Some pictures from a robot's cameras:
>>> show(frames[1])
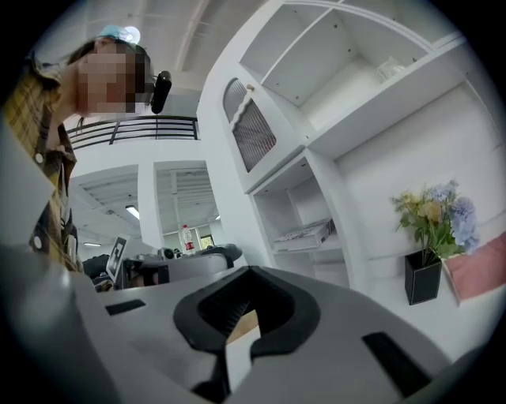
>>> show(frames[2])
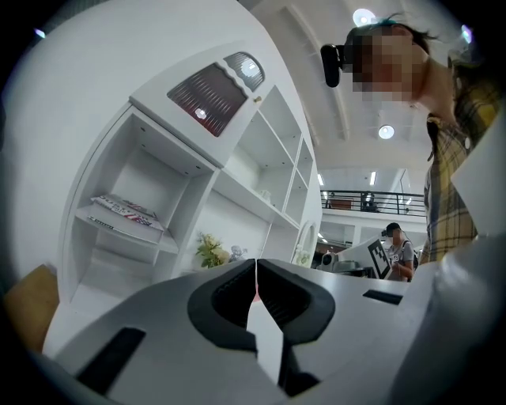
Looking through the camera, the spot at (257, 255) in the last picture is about 82.7 cm away.
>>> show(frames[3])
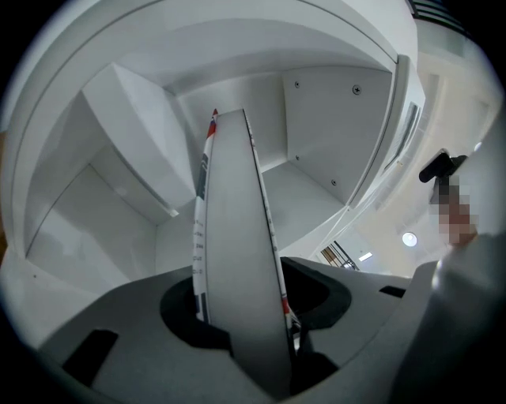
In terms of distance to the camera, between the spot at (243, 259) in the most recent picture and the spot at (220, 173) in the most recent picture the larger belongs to the spot at (220, 173) in the most recent picture.
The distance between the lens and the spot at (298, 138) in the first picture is 26.0 cm.
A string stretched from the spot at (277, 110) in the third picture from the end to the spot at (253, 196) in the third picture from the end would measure 30.5 cm.
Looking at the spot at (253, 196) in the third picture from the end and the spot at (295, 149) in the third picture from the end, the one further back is the spot at (253, 196) in the third picture from the end.
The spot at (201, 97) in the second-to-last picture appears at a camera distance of 25.0 cm.
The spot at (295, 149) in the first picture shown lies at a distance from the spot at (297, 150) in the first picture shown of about 0.4 cm.
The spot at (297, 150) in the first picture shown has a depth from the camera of 27.0 cm.
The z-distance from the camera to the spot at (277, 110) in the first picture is 28.5 cm.
